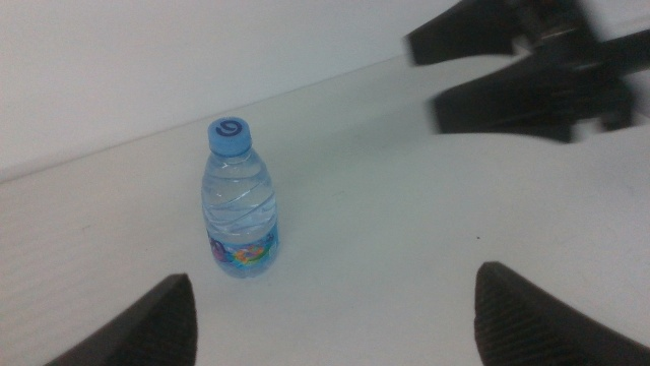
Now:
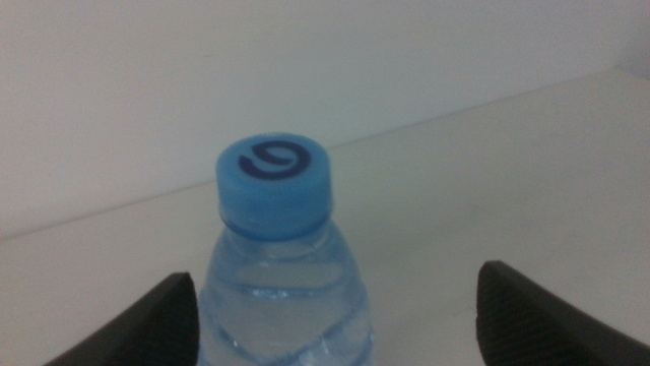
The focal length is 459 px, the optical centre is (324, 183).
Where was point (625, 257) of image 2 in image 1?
[443, 171]
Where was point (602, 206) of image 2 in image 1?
[443, 140]
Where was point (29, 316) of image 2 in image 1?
[96, 215]
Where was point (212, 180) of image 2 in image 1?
[193, 128]
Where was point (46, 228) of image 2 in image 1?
[89, 163]
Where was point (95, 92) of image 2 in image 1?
[117, 78]
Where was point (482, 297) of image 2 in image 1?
on the gripper
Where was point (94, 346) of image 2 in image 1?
on the gripper
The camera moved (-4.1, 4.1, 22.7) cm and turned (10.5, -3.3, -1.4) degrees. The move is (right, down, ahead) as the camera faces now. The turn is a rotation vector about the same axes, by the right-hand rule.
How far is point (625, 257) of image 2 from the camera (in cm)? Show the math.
Same point in image 1: (443, 171)
Lens distortion: small
With the camera's turn undone = (443, 171) rotated by (-10.5, 3.3, 1.4) degrees = (473, 260)
Disparity in x = 473 - 625 = -152 px
Pixels from centre = 473 - 324 = 149 px
Depth = (focal length * move right - pixels from centre * move ahead) / disparity = (459 * (-4.1) - 149 * 22.7) / (-152) = (-1881.9 - 3382.3) / (-152) = -5264.2 / (-152) = 34.6 cm
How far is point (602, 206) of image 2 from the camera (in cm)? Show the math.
Same point in image 1: (443, 140)
Lens distortion: small
With the camera's turn undone = (443, 140) rotated by (-10.5, 3.3, 1.4) degrees = (472, 228)
Disparity in x = 472 - 602 = -130 px
Pixels from centre = 472 - 324 = 148 px
Depth = (focal length * move right - pixels from centre * move ahead) / disparity = (459 * (-4.1) - 148 * 22.7) / (-130) = (-1881.9 - 3359.6) / (-130) = -5241.5 / (-130) = 40.3 cm
